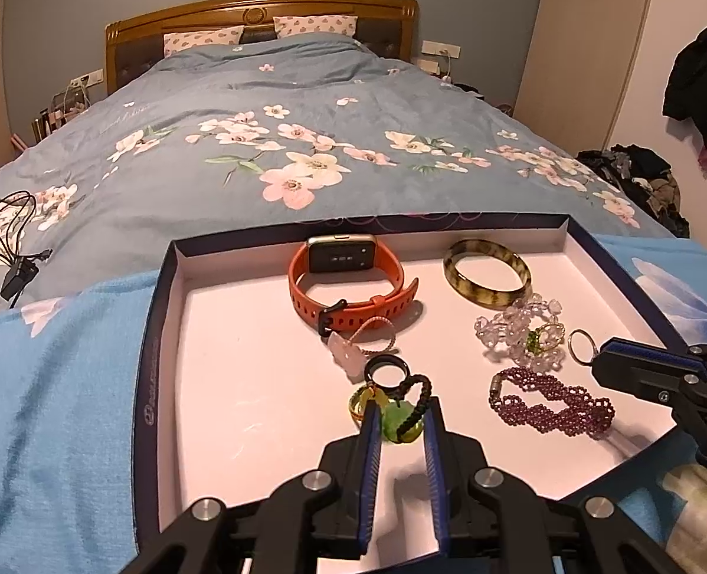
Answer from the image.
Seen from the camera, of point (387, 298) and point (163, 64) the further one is point (163, 64).
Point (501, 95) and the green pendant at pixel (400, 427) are 2.682 meters apart.
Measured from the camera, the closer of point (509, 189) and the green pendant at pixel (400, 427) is the green pendant at pixel (400, 427).
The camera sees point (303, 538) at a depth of 0.059 meters.
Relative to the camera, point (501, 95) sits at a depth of 2.165 meters.
